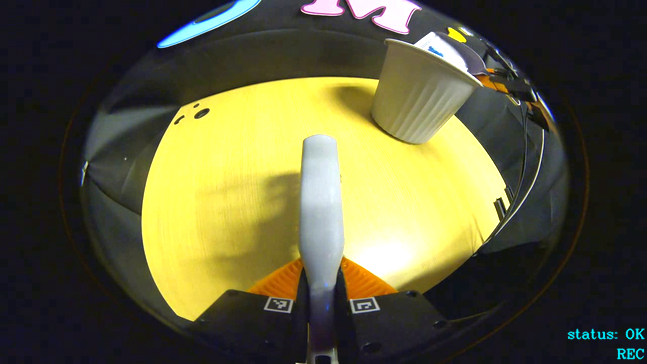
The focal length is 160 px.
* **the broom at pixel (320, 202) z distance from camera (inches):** 5
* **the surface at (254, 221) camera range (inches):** 9
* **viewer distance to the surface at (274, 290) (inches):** 3
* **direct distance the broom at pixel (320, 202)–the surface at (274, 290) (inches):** 3
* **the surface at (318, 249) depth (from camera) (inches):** 4
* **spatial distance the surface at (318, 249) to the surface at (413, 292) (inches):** 3
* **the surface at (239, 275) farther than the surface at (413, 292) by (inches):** 4
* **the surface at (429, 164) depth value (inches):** 12
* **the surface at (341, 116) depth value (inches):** 14
